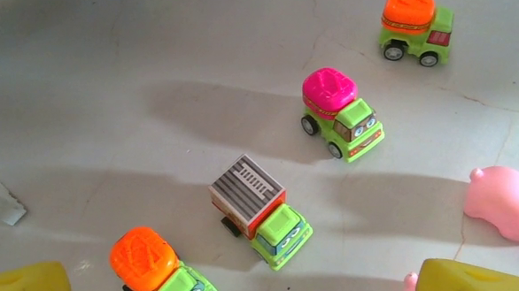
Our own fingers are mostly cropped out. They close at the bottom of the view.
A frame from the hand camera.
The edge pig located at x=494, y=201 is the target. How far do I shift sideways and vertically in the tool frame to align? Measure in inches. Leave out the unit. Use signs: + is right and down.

4.9, 0.9

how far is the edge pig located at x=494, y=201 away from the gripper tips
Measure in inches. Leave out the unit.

5.7

